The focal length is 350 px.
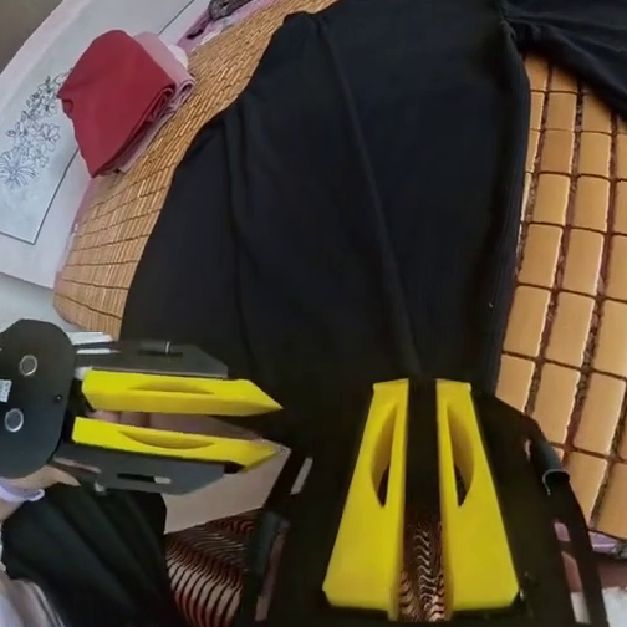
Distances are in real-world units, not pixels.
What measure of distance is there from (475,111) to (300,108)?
0.181m

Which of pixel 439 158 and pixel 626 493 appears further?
pixel 439 158

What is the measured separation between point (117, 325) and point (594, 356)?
508 millimetres

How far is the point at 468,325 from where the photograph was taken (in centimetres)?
16.3

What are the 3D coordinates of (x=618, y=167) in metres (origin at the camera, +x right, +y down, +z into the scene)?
(0.158, -0.093, 0.138)

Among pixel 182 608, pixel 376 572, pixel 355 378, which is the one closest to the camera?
pixel 376 572

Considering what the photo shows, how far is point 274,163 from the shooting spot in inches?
12.35

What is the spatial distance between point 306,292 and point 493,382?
0.136m

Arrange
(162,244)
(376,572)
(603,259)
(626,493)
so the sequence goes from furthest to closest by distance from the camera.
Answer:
(162,244) → (603,259) → (626,493) → (376,572)

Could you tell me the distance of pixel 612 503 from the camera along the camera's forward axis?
3.81 inches

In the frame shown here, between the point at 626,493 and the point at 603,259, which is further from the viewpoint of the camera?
the point at 603,259

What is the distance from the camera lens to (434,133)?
21.8 cm

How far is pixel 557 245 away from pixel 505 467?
5.26 inches

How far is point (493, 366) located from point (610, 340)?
5.8cm

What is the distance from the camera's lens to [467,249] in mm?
177

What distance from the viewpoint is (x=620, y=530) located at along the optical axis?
0.091 metres

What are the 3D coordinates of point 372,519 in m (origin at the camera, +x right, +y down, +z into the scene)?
(0.010, 0.043, 0.064)

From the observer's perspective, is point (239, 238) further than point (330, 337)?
Yes

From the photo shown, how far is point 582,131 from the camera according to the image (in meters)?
0.157

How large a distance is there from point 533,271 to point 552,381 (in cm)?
5.8

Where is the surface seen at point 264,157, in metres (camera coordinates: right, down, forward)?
(-0.052, -0.146, 0.327)

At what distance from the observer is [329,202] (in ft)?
0.832

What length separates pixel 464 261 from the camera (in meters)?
0.176
